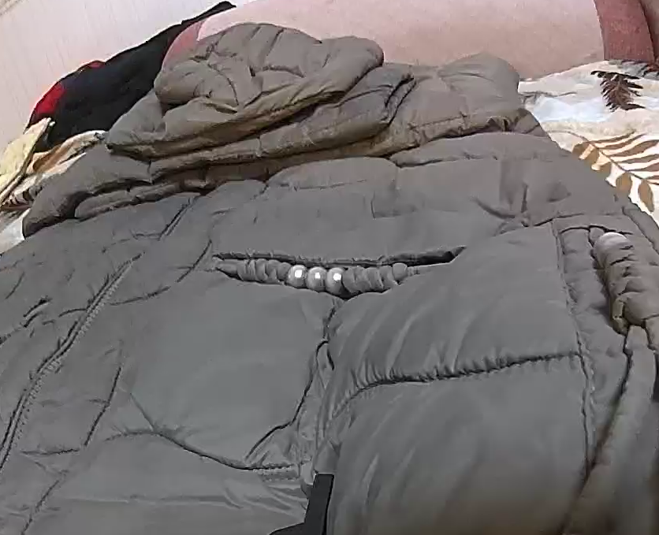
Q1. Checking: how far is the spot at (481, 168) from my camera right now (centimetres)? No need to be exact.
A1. The spot at (481, 168) sits about 26 centimetres away.

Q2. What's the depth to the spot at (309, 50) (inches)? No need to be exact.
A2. The camera is 16 inches from the spot at (309, 50).

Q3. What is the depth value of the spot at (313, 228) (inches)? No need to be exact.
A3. That's 10 inches.

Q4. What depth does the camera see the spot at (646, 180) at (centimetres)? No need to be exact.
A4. That's 28 centimetres.

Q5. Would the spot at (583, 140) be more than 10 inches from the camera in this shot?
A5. yes

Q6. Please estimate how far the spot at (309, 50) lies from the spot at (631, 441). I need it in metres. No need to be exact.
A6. Around 0.41 metres, point to point.

